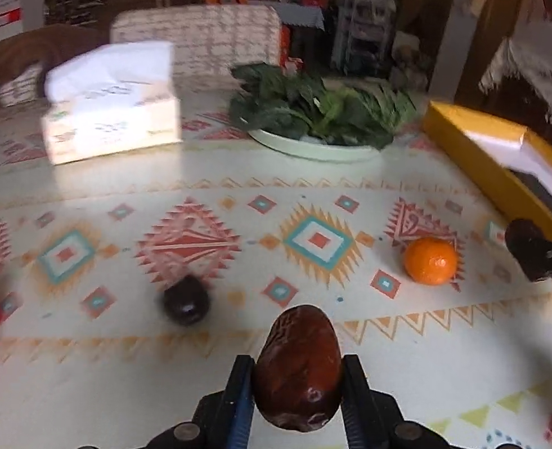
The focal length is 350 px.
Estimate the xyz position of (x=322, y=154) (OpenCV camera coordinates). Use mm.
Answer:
(44, -68, 325)

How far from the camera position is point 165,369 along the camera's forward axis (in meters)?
0.157

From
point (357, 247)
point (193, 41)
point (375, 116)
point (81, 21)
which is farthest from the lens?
point (81, 21)

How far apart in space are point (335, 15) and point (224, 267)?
406.5 centimetres

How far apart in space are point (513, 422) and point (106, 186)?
0.349m

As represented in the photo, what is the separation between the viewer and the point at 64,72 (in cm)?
28.1

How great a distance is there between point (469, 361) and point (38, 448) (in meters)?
0.244

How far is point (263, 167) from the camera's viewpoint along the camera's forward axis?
0.317 meters

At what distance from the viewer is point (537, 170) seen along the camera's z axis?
429 millimetres

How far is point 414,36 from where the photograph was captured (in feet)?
9.946

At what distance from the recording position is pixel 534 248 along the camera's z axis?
0.180 metres

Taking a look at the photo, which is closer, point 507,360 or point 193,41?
point 507,360

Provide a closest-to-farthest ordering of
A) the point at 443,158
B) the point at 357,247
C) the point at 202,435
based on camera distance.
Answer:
the point at 202,435 → the point at 357,247 → the point at 443,158

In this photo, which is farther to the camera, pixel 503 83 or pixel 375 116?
pixel 503 83

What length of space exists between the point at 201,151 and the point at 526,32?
6.023 feet

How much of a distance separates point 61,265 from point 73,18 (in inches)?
142.31

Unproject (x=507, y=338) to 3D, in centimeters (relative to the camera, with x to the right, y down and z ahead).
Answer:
(15.6, 7.2, 18.6)

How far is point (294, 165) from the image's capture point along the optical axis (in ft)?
1.066

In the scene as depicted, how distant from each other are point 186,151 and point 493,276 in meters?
0.299

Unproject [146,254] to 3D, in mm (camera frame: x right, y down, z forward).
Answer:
(-87, 18, 220)

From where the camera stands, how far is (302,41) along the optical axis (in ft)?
9.659

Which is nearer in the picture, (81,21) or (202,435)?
(202,435)

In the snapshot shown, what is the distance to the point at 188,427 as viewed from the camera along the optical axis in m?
0.071
